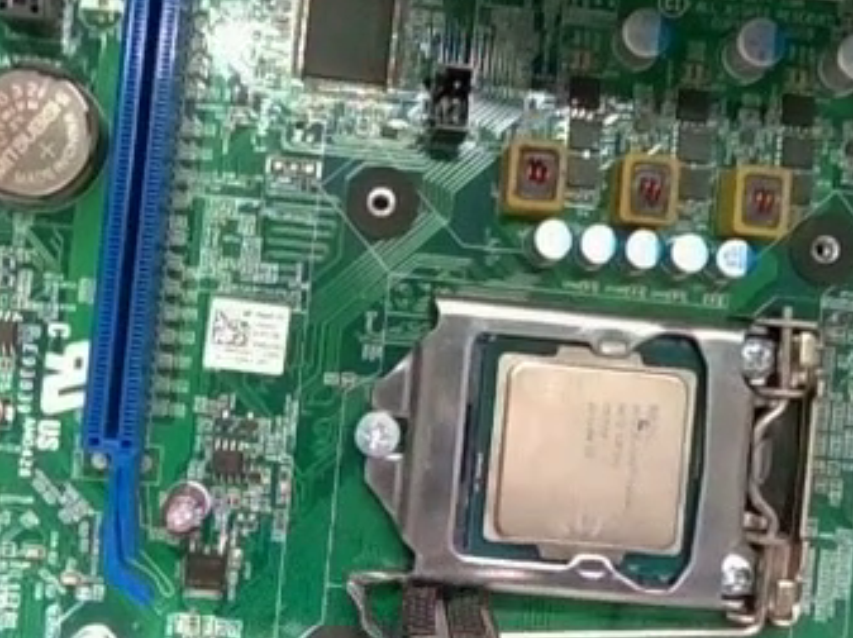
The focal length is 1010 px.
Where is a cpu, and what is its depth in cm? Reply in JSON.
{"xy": [598, 444], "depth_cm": 16.1}
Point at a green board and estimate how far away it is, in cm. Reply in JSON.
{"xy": [254, 429], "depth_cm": 16.4}
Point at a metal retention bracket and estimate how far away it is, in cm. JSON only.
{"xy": [429, 429], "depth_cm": 16.2}
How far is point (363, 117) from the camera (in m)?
0.166
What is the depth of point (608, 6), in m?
0.168
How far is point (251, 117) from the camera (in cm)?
16.5
